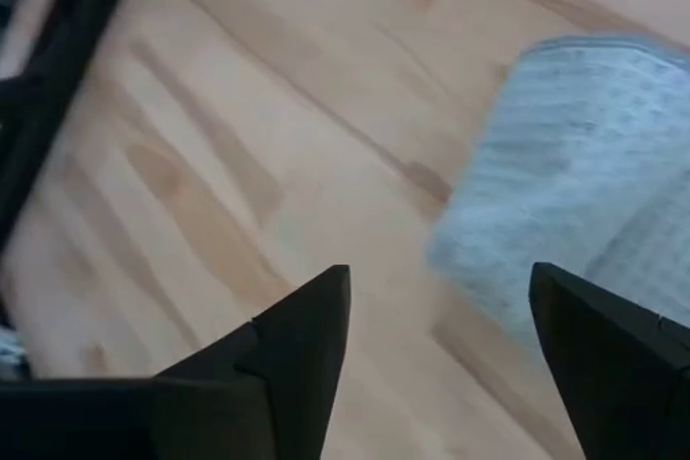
Depth aside, aligning with the waffle-textured cloth at pixel <605, 118> needs a move of 4.9 centimetres to the right and 3.6 centimetres up.
For the fingertips to be even with the waffle-textured cloth at pixel <605, 118>, the arm must advance 3.8 centimetres.
